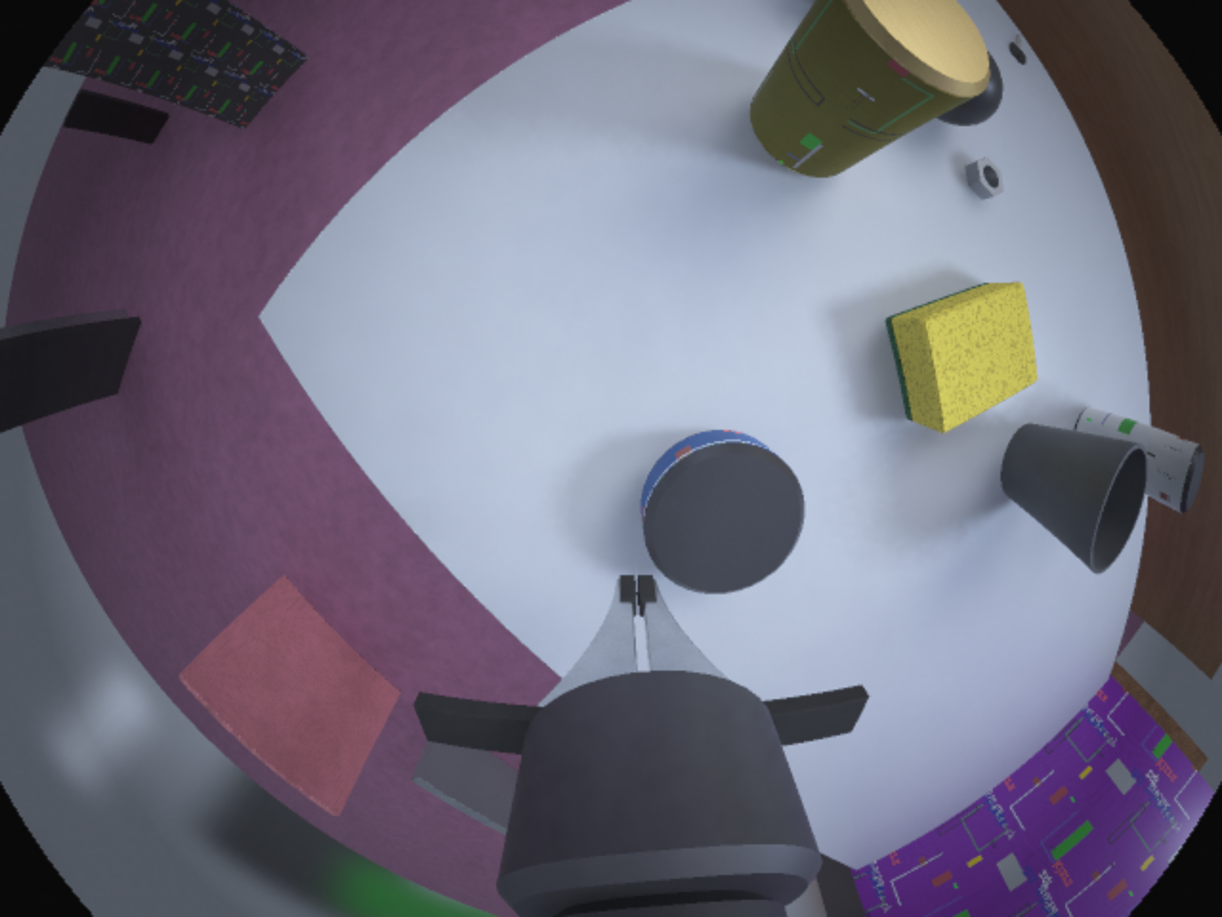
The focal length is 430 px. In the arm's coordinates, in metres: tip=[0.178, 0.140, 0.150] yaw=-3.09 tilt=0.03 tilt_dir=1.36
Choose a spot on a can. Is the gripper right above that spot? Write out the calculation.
Can: at (720, 512)
Where the gripper would land: (630, 505)
Error right in the image ≈ 0.043 m
Error up in the image ≈ 0.011 m
Image right, in the arm's axes = (cos(yaw), sin(yaw)) = (cos(-3.09), sin(-3.09)) = (-0.999, -0.052)
Image up, in the arm's axes = (-sin(yaw), cos(yaw)) = (0.052, -0.999)
Move = error right * image right + error up * image up = 0.043 * (-0.999, -0.052) + 0.011 * (0.052, -0.999) = (-0.042, -0.013) m
New position = tip + move = (0.178, 0.140) + (-0.042, -0.013) = (0.136, 0.127) m
Distance to move = sqrt((-0.042)^2 + (-0.013)^2) = 0.044 m
Lined up (within 0.02 m)? 0.044 >= 0.02, so no
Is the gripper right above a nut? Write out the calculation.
Nut: at (978, 180)
Where the gripper would land: (630, 505)
Error right in the image ≈ 0.225 m
Error up in the image ≈ 0.220 m
Image right, in the arm's axes = (cos(yaw), sin(yaw)) = (cos(-3.09), sin(-3.09)) = (-0.999, -0.052)
Image up, in the arm's axes = (-sin(yaw), cos(yaw)) = (0.052, -0.999)
Move = error right * image right + error up * image up = 0.225 * (-0.999, -0.052) + 0.220 * (0.052, -0.999) = (-0.213, -0.231) m
New position = tip + move = (0.178, 0.140) + (-0.213, -0.231) = (-0.035, -0.091) m
Distance to move = sqrt((-0.213)^2 + (-0.231)^2) = 0.314 m
Lined up (within 0.02 m)? 0.314 >= 0.02, so no
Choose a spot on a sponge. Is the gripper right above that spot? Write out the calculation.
Sponge: at (963, 354)
Where the gripper would land: (630, 505)
Error right in the image ≈ 0.180 m
Error up in the image ≈ 0.099 m
Image right, in the arm's axes = (cos(yaw), sin(yaw)) = (cos(-3.09), sin(-3.09)) = (-0.999, -0.052)
Image up, in the arm's axes = (-sin(yaw), cos(yaw)) = (0.052, -0.999)
Move = error right * image right + error up * image up = 0.180 * (-0.999, -0.052) + 0.099 * (0.052, -0.999) = (-0.175, -0.108) m
New position = tip + move = (0.178, 0.140) + (-0.175, -0.108) = (0.003, 0.032) m
Distance to move = sqrt((-0.175)^2 + (-0.108)^2) = 0.206 m
Lined up (within 0.02 m)? 0.206 >= 0.02, so no
